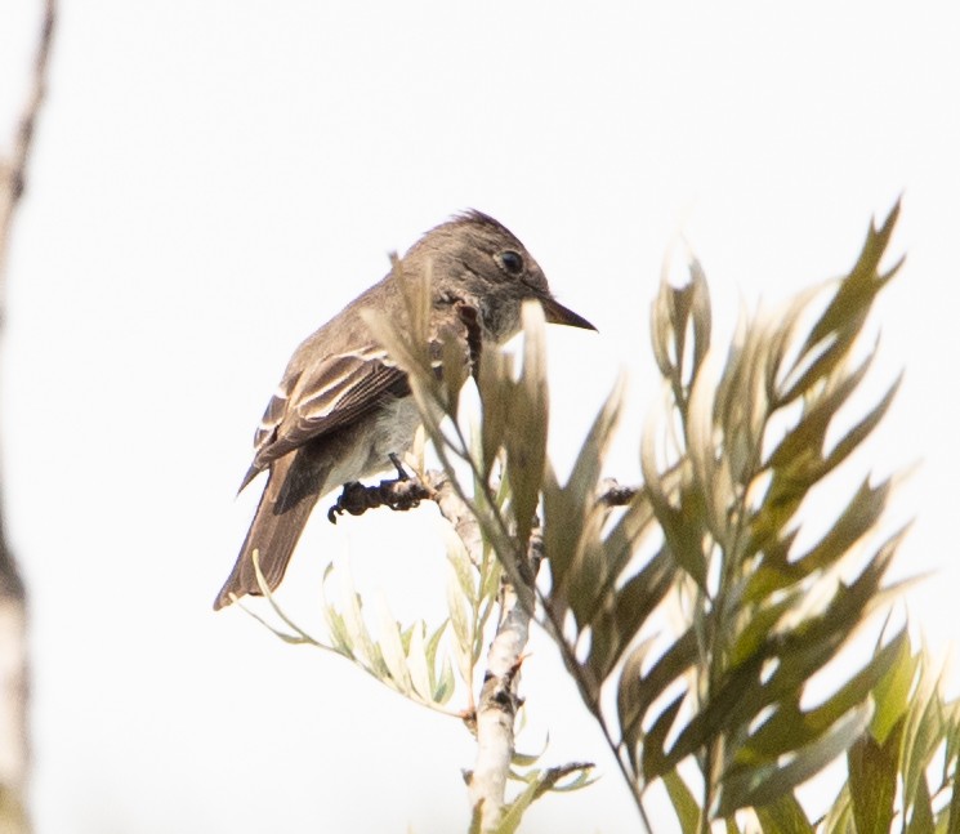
What distance is the small gray bird at pixel (369, 389) from the camera at? Roughly is fine. Reply in plain English.
Answer:
The camera is separated from the small gray bird at pixel (369, 389) by 71 cm.
is the small gray bird at pixel (369, 389) over 10 cm wide
True or false?
Answer:
false
What does the small gray bird at pixel (369, 389) measure lengthwise? Roughly is fine. Reply in plain English.
Answer:
Measured end to end, the small gray bird at pixel (369, 389) is approximately 15 cm.
